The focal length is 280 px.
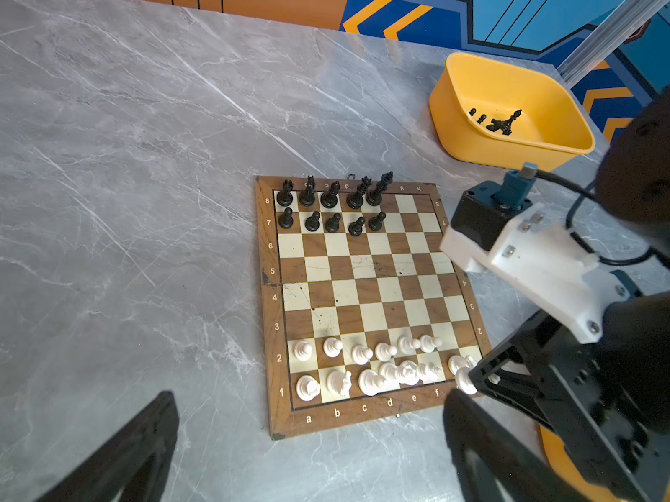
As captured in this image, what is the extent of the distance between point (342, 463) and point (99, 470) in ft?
0.764

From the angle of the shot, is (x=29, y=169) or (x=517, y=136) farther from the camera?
(x=517, y=136)

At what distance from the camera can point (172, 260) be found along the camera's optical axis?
263mm

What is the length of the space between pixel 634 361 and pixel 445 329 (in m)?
0.177

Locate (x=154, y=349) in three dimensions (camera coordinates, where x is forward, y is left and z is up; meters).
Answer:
(0.232, 0.156, -0.079)

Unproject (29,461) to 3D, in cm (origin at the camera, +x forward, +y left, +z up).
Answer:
(18.3, 21.5, -13.9)

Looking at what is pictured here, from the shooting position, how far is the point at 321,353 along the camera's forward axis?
10.22 inches

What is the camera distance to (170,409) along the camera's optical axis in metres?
0.086

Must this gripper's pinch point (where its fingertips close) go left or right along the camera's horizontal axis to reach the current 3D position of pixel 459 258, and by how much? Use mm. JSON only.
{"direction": "right", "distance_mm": 90}

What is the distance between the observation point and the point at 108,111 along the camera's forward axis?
0.300 meters

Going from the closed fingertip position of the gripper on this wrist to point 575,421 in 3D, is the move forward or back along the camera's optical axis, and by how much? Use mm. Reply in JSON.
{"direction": "forward", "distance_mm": 44}

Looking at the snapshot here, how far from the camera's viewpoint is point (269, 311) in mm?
259

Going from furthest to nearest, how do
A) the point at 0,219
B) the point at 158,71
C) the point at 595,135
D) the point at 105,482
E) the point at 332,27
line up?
the point at 595,135 > the point at 332,27 > the point at 158,71 > the point at 0,219 > the point at 105,482

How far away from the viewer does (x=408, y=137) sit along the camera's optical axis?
440 mm

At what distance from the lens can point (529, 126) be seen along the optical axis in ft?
1.781

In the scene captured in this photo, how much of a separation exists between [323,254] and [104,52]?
366mm

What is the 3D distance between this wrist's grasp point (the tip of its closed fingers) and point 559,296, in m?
0.144

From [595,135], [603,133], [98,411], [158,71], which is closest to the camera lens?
[98,411]

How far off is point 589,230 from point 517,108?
23.5 cm

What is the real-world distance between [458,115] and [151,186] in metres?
0.401

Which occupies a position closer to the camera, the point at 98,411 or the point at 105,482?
the point at 105,482

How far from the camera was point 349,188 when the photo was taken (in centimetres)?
34.5

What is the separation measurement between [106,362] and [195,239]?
0.403 feet

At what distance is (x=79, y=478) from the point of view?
0.057 metres

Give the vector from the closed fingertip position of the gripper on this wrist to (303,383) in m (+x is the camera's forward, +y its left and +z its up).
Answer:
(0.142, 0.019, -0.055)

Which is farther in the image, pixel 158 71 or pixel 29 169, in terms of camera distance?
pixel 158 71

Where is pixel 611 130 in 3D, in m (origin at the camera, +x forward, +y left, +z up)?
(0.675, -0.610, 0.250)
